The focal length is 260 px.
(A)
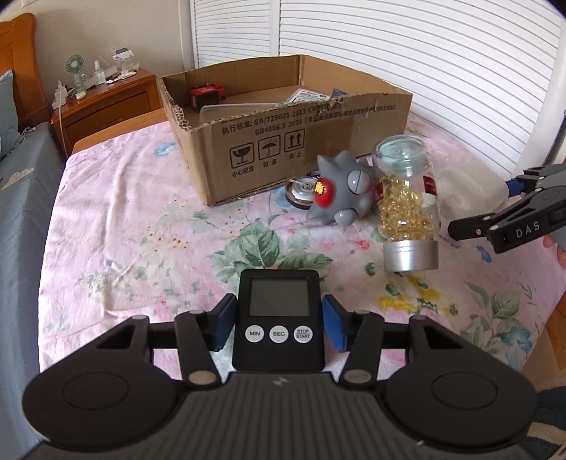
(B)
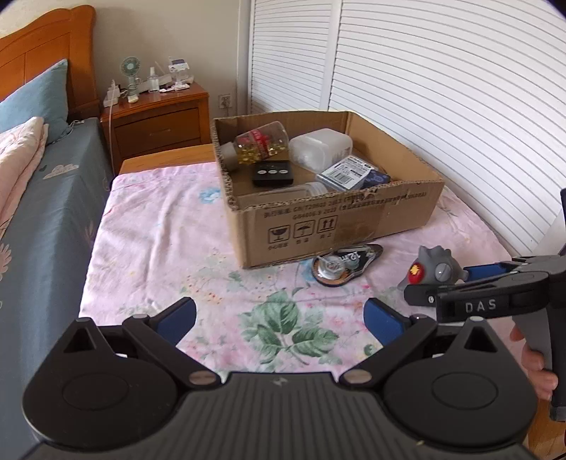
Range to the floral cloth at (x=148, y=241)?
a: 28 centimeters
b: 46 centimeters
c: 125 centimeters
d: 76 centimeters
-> a: 28 centimeters
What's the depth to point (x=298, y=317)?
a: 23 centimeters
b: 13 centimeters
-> a: 23 centimeters
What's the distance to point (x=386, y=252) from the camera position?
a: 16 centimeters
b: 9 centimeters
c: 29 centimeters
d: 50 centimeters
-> c: 29 centimeters
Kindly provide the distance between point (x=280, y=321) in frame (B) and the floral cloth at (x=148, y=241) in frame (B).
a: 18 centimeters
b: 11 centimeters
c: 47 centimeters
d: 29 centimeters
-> a: 18 centimeters
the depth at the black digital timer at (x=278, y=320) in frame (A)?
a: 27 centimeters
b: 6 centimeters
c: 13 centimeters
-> c: 13 centimeters
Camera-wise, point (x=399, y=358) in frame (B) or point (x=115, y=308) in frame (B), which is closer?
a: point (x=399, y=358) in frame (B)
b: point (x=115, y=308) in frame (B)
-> a: point (x=399, y=358) in frame (B)
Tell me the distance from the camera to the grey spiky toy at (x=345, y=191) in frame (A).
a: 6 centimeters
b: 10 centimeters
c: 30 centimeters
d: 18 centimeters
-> d: 18 centimeters
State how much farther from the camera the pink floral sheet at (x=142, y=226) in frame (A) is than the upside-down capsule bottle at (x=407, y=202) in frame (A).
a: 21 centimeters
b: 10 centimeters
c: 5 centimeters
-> c: 5 centimeters
